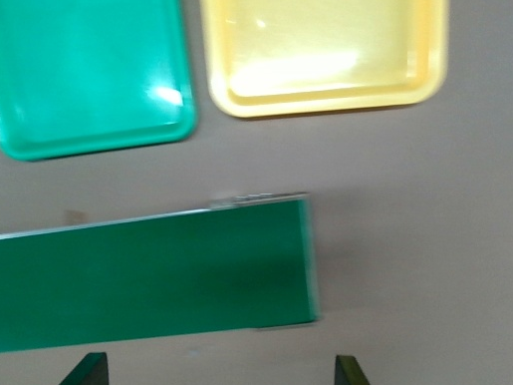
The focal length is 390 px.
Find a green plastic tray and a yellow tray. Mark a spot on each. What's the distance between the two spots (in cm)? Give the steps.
Green plastic tray: pixel (83, 62), depth ~ 47.5 cm
Yellow tray: pixel (293, 47), depth ~ 45.9 cm
Offset across the image ~ 25.9 cm
Depth offset = 47.5 - 45.9 = 1.6 cm
Total distance = sqrt(offset across the image**2 + depth offset**2) = sqrt(25.9**2 + 1.6**2) = 25.9 cm
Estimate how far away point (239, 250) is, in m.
0.448
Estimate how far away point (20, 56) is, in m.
0.477
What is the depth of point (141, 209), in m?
0.514
